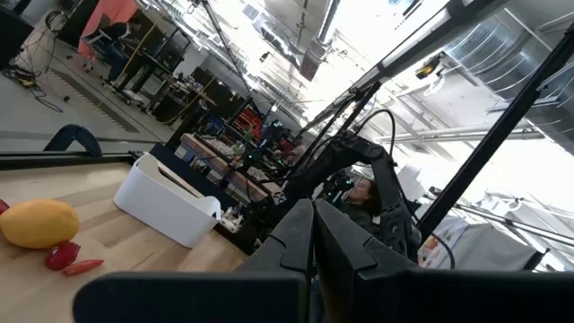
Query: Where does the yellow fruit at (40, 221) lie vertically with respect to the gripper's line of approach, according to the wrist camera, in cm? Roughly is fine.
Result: down 11 centimetres
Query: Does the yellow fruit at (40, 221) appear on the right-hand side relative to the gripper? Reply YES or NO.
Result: NO
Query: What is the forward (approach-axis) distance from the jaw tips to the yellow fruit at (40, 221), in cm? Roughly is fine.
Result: 18 centimetres
